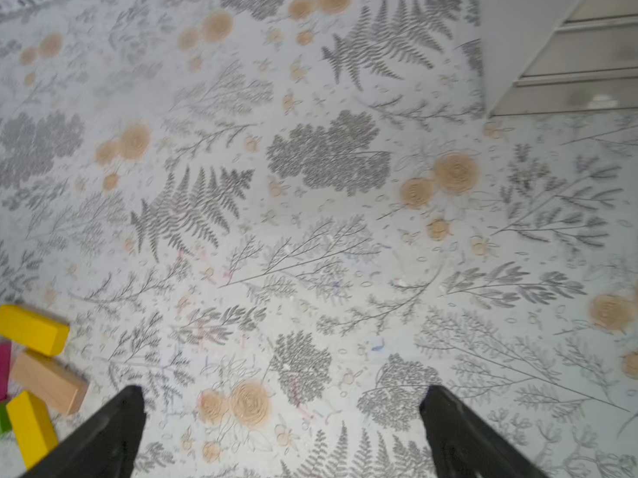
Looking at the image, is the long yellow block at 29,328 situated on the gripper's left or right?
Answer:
left
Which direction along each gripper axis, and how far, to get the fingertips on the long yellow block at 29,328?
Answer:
294 mm to the left; 150 mm down; 189 mm forward
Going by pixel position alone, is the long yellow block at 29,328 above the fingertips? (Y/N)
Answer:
Y
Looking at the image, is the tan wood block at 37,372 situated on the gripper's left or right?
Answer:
left
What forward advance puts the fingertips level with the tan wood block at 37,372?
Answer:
160 mm
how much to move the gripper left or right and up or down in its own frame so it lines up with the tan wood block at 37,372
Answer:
274 mm to the left; 182 mm down
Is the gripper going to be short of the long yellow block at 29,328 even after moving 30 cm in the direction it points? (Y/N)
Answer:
N
